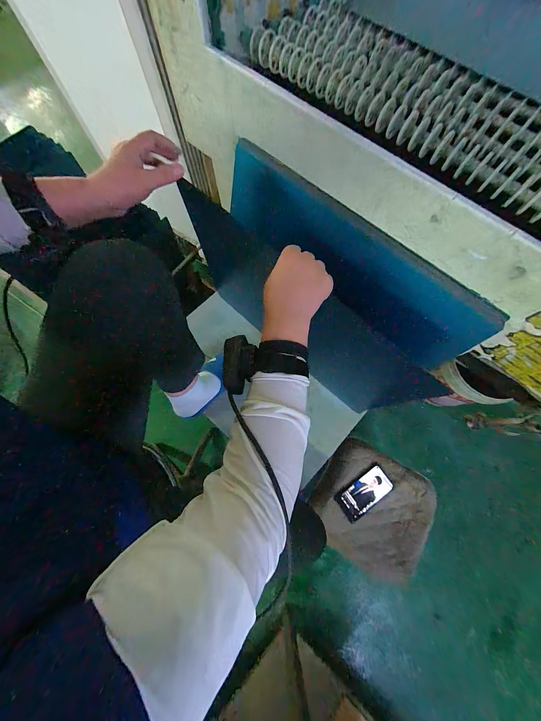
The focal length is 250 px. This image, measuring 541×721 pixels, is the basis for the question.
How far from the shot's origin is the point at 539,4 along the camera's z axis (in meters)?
0.461

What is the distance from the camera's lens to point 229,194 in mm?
691

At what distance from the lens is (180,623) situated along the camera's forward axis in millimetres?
140

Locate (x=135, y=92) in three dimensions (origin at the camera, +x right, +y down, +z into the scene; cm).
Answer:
(-44.7, -89.2, 83.0)

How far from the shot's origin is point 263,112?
0.426 m

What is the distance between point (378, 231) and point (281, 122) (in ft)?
0.794

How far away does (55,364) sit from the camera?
431mm

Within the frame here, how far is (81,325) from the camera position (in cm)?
43.6

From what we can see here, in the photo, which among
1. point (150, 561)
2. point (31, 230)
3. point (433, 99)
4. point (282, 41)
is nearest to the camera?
point (150, 561)

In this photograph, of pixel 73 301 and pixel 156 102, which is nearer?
pixel 73 301

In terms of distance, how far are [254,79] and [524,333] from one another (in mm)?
571

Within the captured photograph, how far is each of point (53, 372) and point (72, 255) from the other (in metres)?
0.203

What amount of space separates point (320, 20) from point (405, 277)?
0.450m

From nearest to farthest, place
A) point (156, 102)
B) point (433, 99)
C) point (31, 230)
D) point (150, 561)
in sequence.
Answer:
point (150, 561), point (31, 230), point (433, 99), point (156, 102)

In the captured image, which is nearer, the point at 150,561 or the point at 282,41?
the point at 150,561

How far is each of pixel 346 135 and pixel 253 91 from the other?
0.187m

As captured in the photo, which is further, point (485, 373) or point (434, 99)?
point (485, 373)

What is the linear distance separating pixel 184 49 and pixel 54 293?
48.6cm

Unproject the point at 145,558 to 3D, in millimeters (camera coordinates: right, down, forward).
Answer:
(-84, 133, 168)

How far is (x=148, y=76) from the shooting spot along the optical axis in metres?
0.768

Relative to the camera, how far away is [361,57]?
0.397 m

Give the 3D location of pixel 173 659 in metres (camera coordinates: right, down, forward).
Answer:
(-0.050, 0.155, 0.130)

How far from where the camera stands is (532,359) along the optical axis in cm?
39.2
